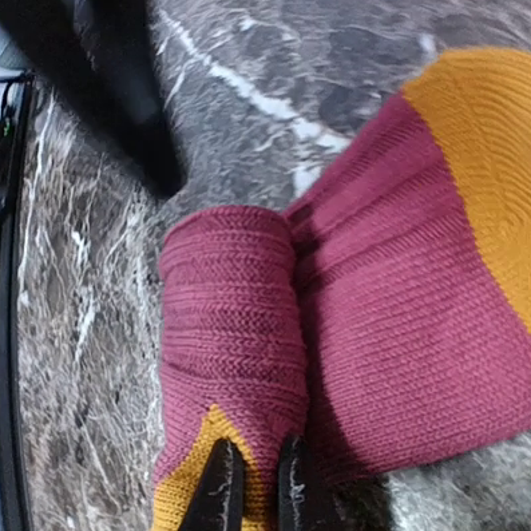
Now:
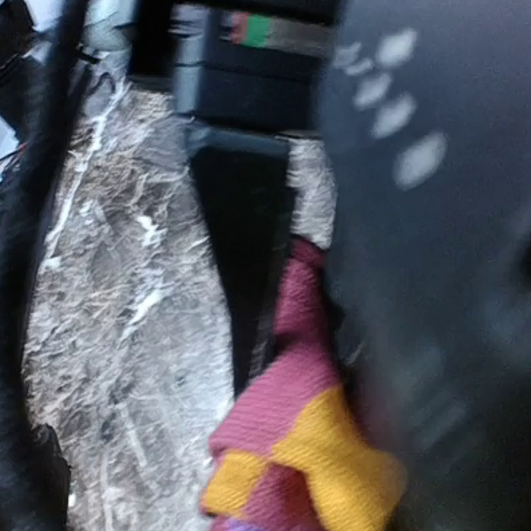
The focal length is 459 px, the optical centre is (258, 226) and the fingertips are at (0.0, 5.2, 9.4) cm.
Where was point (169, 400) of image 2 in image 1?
[113, 417]
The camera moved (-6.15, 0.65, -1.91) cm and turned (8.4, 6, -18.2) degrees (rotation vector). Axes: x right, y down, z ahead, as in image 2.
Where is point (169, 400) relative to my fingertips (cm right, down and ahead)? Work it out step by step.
Match in image 1: (113, 417)
Lens distortion: too large to triangulate
Depth by eye ≈ 16.0 cm
Right of the camera ≈ -3.3 cm
Down from the camera ≈ 6.5 cm
Offset = (right, down, depth) − fingertips = (-3.3, 6.5, 16.0) − (0.0, 5.2, 9.4) = (-3.3, 1.3, 6.6) cm
If I closed now, would that point be between the fingertips? no
